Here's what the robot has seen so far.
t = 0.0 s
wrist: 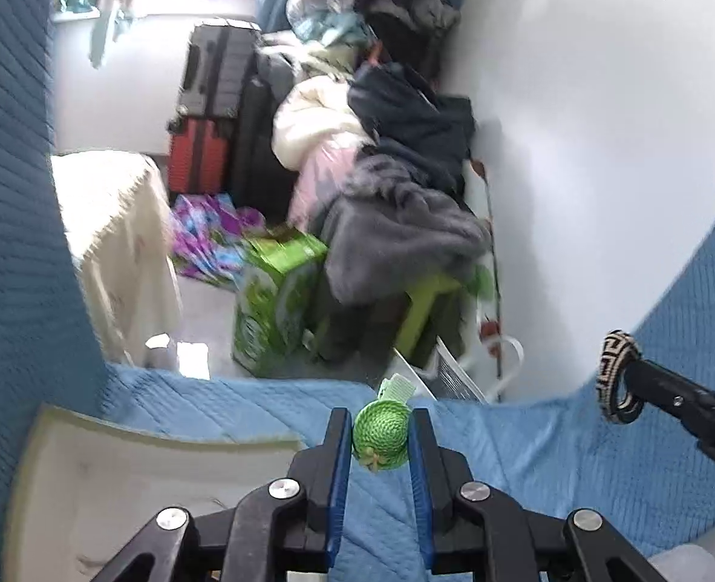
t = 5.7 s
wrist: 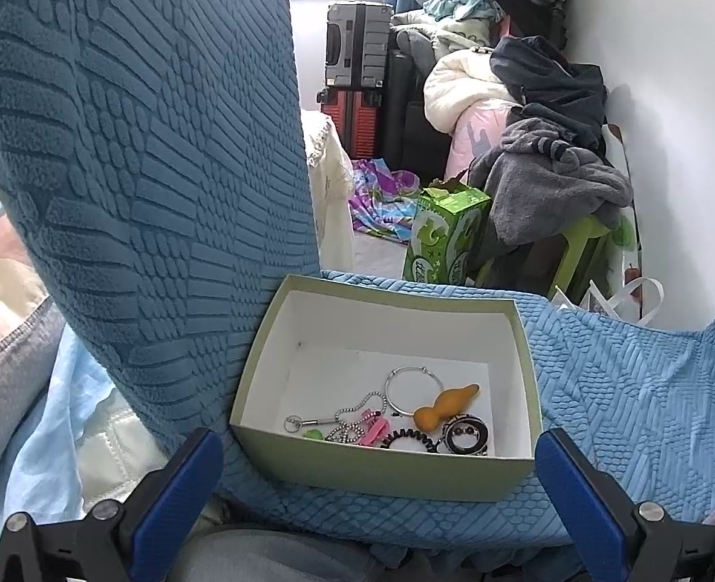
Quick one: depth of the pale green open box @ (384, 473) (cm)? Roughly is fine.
26cm
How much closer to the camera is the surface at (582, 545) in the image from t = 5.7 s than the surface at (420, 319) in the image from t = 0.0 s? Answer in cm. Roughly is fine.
73cm
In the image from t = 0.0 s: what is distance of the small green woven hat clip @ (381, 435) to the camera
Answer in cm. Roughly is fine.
11cm
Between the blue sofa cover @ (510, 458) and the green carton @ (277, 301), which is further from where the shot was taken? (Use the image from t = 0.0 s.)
The green carton
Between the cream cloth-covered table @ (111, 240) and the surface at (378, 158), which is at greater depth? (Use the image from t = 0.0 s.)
The surface at (378, 158)
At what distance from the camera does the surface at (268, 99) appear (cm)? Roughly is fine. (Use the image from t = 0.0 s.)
123cm
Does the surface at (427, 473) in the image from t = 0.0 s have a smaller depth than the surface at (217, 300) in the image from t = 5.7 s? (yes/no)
Yes
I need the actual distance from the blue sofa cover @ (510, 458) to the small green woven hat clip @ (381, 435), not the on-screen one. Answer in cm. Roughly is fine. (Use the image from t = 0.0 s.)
43cm
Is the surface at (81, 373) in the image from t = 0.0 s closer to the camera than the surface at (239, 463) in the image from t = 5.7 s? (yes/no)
No
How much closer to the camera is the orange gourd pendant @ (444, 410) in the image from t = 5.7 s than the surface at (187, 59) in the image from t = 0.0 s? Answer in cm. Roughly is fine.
74cm
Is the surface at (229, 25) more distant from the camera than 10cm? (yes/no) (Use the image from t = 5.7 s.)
Yes
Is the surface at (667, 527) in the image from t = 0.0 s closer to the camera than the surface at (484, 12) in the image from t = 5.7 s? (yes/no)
Yes
